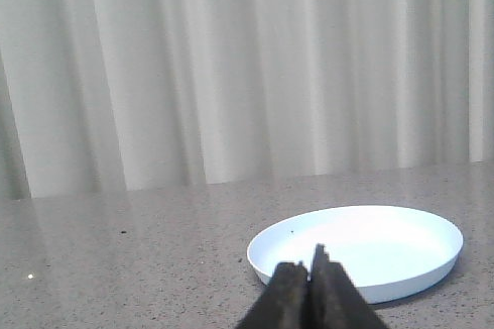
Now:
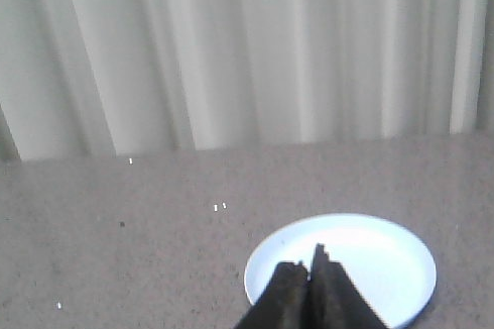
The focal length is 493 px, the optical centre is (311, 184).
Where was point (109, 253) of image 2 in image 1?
[104, 253]
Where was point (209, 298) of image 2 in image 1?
[205, 279]
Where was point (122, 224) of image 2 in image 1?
[122, 234]
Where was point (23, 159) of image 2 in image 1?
[34, 197]
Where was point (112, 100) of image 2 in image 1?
[128, 132]
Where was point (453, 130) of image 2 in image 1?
[473, 160]
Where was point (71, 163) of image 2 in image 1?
[80, 200]
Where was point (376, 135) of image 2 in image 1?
[393, 167]
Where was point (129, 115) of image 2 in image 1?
[143, 149]
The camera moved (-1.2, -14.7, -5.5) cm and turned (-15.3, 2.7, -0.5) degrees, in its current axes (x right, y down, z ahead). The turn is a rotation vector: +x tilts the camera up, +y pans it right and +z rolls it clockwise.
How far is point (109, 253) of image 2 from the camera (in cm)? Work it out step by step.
Match in image 1: (104, 253)
Lens distortion: small
Corrected for the turn = (104, 253) rotated by (15.3, -2.7, 0.5) degrees = (76, 119)
Parallax in y = 119 − 253 = -134 px
Pixels from centre = 119 − 184 = -65 px
Depth = (focal length × move down − pixels from centre × move ahead) ÷ parallax = (493 × (-14.7) − (-65) × (-5.5)) ÷ (-134) = (-7247.1 − 357.5) ÷ (-134) = -7604.6 ÷ (-134) = 56.8 cm
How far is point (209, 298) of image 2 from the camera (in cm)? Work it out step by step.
Match in image 1: (205, 279)
Lens distortion: small
Corrected for the turn = (205, 279) rotated by (15.3, -2.7, 0.5) degrees = (182, 145)
Parallax in y = 145 − 298 = -153 px
Pixels from centre = 145 − 184 = -39 px
Depth = (focal length × move down − pixels from centre × move ahead) ÷ parallax = (493 × (-14.7) − (-39) × (-5.5)) ÷ (-153) = (-7247.1 − 214.5) ÷ (-153) = -7461.6 ÷ (-153) = 48.8 cm
